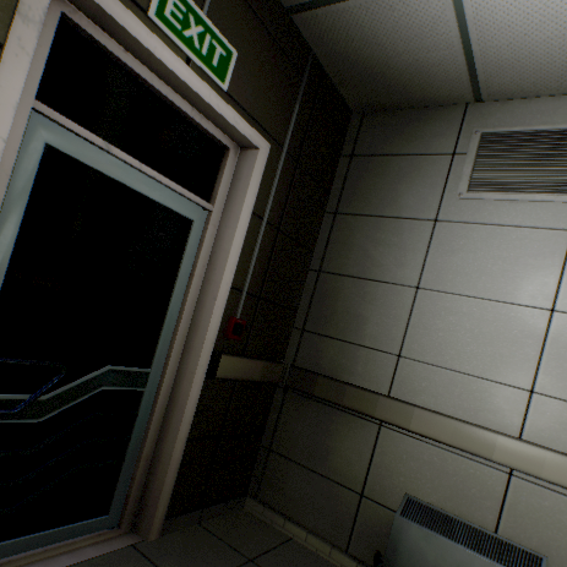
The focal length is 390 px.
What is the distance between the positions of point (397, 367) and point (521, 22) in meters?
2.04

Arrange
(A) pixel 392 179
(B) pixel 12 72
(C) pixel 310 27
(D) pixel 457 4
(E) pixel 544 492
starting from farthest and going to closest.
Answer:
(A) pixel 392 179 > (C) pixel 310 27 > (D) pixel 457 4 > (E) pixel 544 492 > (B) pixel 12 72

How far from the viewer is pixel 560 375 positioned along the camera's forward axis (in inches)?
80.4

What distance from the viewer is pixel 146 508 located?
2.30 metres

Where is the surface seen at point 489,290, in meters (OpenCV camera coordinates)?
(1.30, 0.06, 2.38)

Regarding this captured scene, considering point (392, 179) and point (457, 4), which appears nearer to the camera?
point (457, 4)

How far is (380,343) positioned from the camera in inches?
106

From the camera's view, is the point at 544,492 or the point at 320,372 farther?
the point at 320,372

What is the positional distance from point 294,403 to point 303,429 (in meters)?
0.21

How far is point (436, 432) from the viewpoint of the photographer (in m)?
2.28

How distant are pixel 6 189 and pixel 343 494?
98.8 inches

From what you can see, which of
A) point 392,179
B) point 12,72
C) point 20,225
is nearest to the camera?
point 12,72

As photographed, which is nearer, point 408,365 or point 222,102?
point 222,102

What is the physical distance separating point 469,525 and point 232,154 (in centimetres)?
264

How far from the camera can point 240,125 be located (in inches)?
94.7

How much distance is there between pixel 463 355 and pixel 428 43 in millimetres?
1890

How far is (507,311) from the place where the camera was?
2.29 meters

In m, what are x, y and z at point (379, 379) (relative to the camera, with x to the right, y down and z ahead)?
(0.67, 0.68, 2.63)

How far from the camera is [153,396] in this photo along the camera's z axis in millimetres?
2362

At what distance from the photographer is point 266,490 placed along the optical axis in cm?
289

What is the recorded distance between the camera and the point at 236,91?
7.82ft

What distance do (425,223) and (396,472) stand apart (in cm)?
171

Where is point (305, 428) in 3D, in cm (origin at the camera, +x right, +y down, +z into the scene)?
(17, 110, 284)
